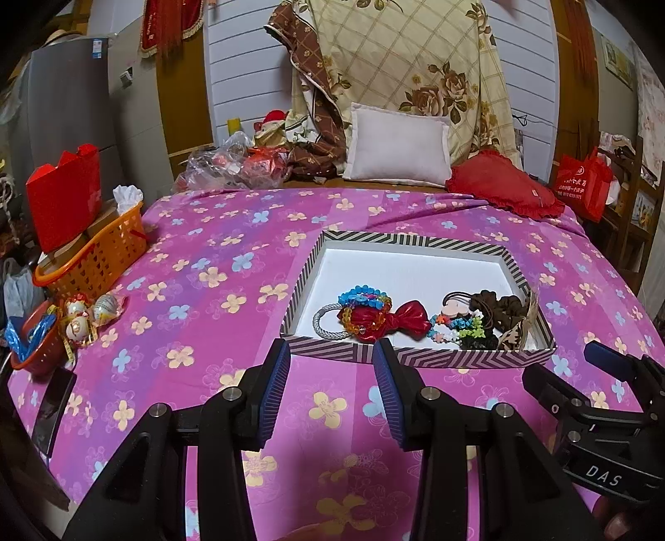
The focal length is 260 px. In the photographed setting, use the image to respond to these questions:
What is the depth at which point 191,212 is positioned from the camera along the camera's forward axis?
63.8 centimetres

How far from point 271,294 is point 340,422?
8.34 inches

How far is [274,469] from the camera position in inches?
6.99

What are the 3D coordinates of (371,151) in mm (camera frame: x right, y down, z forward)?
(143, -470, 855)

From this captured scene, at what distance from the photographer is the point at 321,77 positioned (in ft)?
2.389

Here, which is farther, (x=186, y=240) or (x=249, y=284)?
(x=186, y=240)

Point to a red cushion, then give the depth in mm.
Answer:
(499, 194), 622 mm

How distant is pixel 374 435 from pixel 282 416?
9.0 cm

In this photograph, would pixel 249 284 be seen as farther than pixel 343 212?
No

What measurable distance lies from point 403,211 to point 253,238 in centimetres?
32.0

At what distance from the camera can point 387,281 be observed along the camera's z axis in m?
0.374

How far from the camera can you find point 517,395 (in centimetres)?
20.9

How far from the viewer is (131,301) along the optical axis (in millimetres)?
354

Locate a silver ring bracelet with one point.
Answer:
(322, 323)

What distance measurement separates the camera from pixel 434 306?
0.327 metres

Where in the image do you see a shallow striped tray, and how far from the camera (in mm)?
(416, 240), 409 mm

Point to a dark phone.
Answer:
[52, 410]

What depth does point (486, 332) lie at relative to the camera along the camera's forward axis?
26.8 centimetres

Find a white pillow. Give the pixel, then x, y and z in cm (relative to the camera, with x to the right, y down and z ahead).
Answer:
(399, 146), at (24.7, -49.1, 83.3)

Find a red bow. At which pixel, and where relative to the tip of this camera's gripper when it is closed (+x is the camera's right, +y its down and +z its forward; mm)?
[410,318], offset (91, 12, 157)

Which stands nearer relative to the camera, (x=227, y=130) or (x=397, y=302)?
(x=397, y=302)

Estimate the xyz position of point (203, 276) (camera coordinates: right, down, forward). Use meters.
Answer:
(-0.214, -0.004, 0.386)

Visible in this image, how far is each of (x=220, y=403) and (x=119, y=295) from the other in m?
0.450
